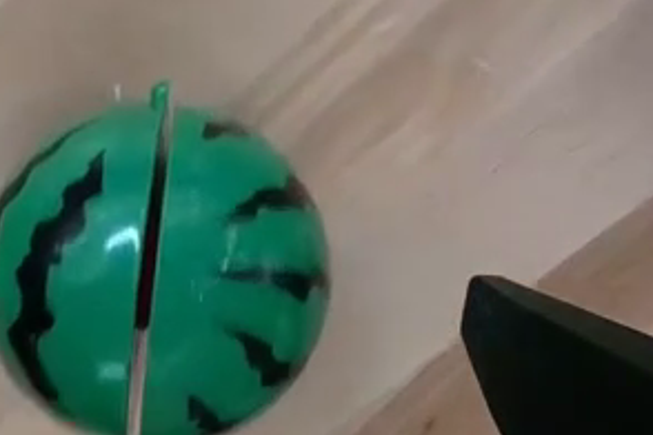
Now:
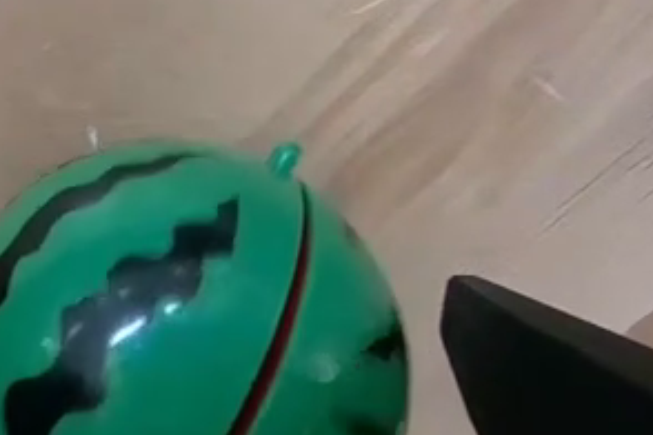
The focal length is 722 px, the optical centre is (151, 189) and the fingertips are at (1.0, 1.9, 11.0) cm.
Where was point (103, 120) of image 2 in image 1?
[125, 78]
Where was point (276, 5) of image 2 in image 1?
out of view
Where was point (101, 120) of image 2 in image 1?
[123, 78]
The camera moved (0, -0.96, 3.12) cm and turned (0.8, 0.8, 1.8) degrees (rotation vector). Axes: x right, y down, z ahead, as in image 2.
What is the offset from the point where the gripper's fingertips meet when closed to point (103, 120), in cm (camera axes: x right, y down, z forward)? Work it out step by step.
Same point in image 1: (125, 78)
Lens distortion: small
Without the rotation = (125, 78) rotated by (-0.8, -0.8, -1.8) degrees = (112, 89)
Shift in y = 89 - 120 = -31 px
Pixels from centre = 89 - 189 = -100 px
Depth = (focal length * move down - pixels from centre * move ahead) / shift = (722 * (-0.96) - (-100) * 3.12) / (-31) = (-693.12 - (-312)) / (-31) = -381.12 / (-31) = 12.3 cm
Right of the camera = (x - centre x) * depth / focal length = (103 - 151) * 12.3 / 722 = -0.8 cm
Down from the camera = (y - centre y) * depth / focal length = (120 - 189) * 12.3 / 722 = -1.2 cm
From the fingertips = (right, down, depth) - fingertips = (-0.8, -1.2, 12.3) - (1.0, 1.9, 11.0) = (-1.8, -3.1, 1.3) cm
If I closed now, would that point be between the fingertips? no
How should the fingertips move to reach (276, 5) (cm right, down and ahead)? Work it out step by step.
Same point in image 1: out of view, so can't triangulate
Depth ≈ 11.3 cm
Right of the camera = (x - centre x) * depth / focal length = (276 - 151) * 11.3 / 722 = 2.0 cm
Down from the camera = (y - centre y) * depth / focal length = (5 - 189) * 11.3 / 722 = -2.9 cm
From the fingertips = (right, down, depth) - fingertips = (2.0, -2.9, 11.3) - (1.0, 1.9, 11.0) = (1.0, -4.8, 0.3) cm
If I closed now, would that point be between the fingertips? no
